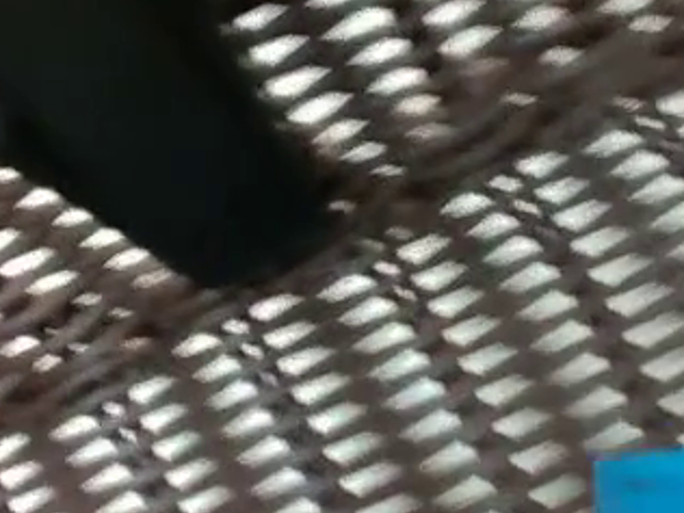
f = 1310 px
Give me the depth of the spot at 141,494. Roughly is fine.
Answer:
21 cm
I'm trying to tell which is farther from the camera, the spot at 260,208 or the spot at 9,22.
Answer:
the spot at 260,208
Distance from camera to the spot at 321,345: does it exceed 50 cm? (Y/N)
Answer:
N
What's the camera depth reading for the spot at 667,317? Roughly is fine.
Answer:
21 cm
